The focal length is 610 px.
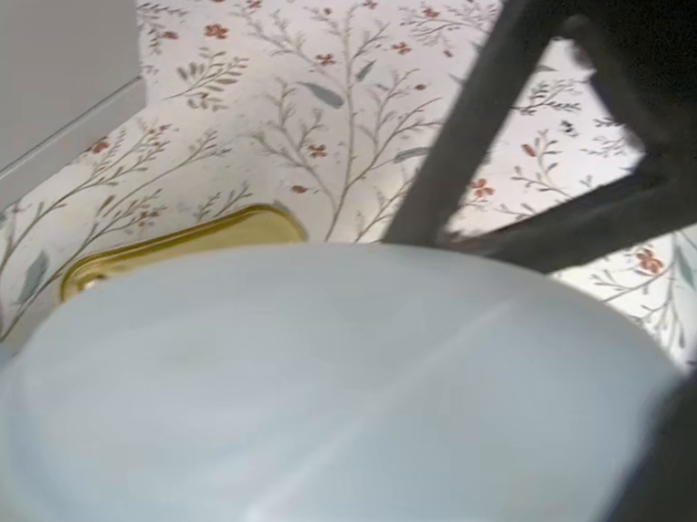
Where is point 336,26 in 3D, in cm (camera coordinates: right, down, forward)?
(-0.9, -16.6, 45.0)

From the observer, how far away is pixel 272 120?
0.379m

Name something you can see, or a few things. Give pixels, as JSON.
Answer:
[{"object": "cloudy plastic lid", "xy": [311, 413]}]

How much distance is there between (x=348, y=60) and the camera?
1.403 feet

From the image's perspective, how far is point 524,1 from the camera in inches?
4.41

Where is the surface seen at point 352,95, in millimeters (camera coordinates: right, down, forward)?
(2, -105, 407)

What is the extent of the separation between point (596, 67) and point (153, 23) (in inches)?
14.35

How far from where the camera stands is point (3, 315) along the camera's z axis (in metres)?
0.275

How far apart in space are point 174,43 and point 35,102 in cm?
13.8

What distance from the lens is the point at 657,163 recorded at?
126 millimetres

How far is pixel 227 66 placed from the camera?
15.74 inches

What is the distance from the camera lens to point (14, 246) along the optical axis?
0.968 ft

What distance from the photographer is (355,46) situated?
0.439m

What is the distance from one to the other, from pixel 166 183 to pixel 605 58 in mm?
263
